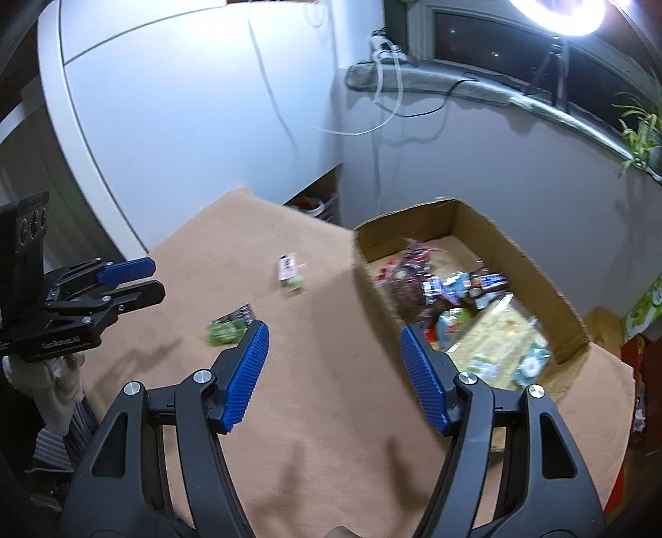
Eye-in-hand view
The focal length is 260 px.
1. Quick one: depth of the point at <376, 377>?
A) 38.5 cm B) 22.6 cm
B) 22.6 cm
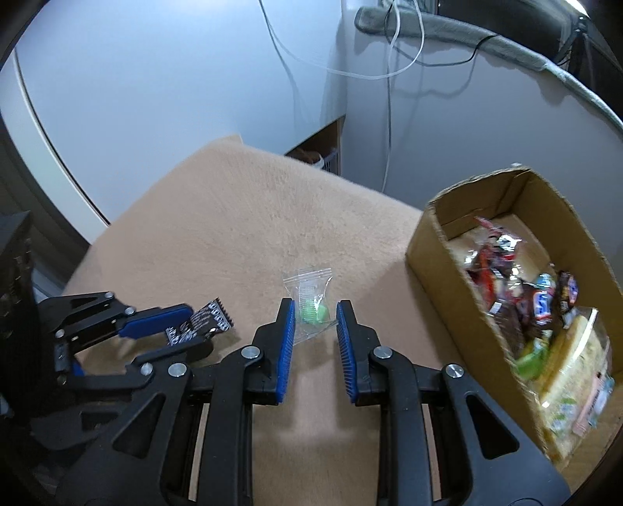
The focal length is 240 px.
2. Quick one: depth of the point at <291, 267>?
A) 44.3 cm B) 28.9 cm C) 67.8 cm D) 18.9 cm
D) 18.9 cm
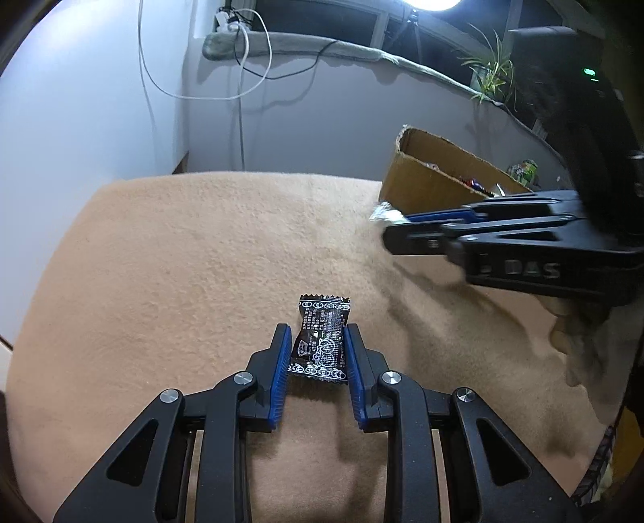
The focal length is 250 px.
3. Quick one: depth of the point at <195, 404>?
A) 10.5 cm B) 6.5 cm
B) 6.5 cm
